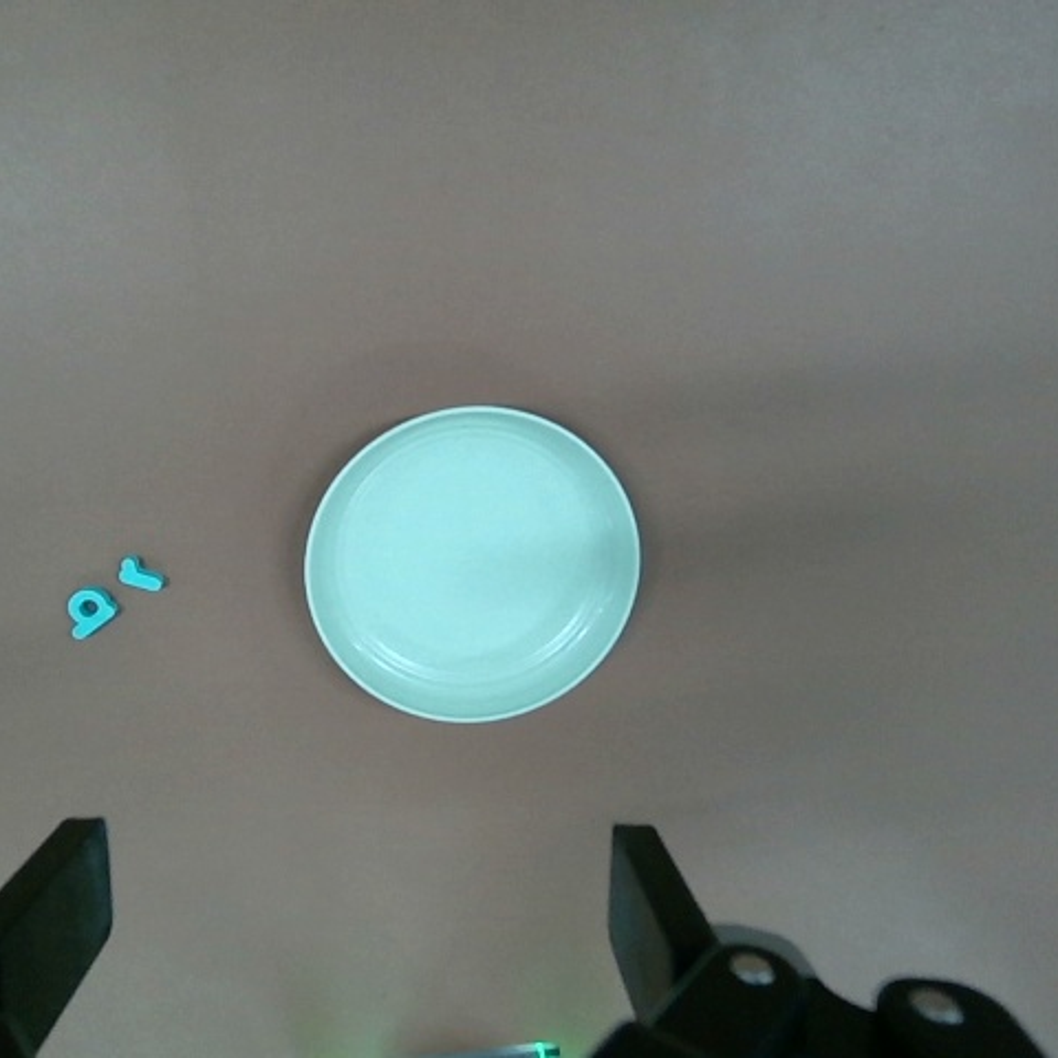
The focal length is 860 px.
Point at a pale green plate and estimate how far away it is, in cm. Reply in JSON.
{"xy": [474, 541], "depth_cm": 52.1}
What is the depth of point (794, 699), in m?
0.569
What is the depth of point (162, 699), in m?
0.546
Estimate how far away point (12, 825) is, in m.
0.567
